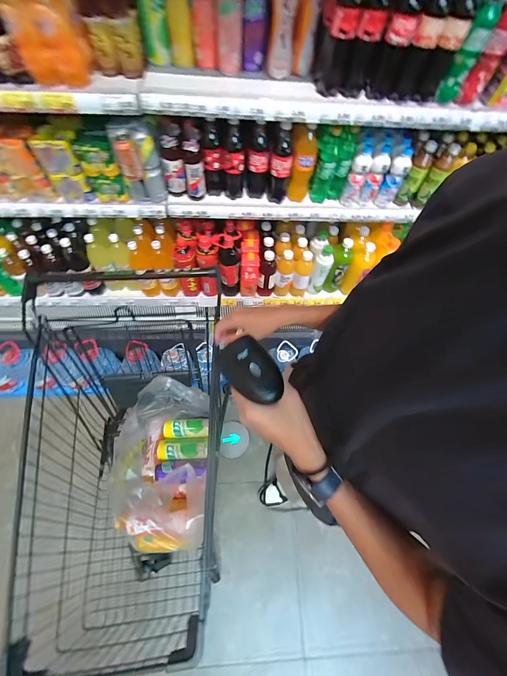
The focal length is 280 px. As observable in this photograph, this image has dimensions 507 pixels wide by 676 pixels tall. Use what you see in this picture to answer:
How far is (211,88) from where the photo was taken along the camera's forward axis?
2.467 ft

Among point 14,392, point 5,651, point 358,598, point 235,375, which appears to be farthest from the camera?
point 14,392

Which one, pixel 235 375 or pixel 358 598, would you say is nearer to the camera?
pixel 235 375

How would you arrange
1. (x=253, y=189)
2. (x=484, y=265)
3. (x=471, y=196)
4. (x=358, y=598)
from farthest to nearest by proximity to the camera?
(x=358, y=598)
(x=253, y=189)
(x=471, y=196)
(x=484, y=265)

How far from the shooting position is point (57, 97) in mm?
683

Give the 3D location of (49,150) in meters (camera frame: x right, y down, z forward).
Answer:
(-0.602, -0.553, 0.819)

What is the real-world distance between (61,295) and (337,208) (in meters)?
1.231

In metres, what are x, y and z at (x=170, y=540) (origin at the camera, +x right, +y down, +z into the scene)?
(-0.230, 0.561, 0.769)

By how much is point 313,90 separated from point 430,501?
3.146ft

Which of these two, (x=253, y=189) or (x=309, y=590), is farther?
(x=309, y=590)

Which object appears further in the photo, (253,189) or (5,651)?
(253,189)

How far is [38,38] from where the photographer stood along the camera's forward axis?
61.5cm

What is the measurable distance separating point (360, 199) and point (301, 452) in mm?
975

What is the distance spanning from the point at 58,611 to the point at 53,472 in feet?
0.955

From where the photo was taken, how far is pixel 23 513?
1.909 feet

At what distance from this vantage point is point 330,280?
4.124ft

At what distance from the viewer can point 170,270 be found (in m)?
0.730

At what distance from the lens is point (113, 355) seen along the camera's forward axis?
1.236 meters

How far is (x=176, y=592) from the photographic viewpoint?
2.510ft

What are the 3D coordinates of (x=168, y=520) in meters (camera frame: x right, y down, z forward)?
(-0.234, 0.502, 0.767)

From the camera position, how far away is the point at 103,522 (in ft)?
2.779

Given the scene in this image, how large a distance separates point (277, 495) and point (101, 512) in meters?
0.726

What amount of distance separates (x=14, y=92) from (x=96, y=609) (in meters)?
1.319
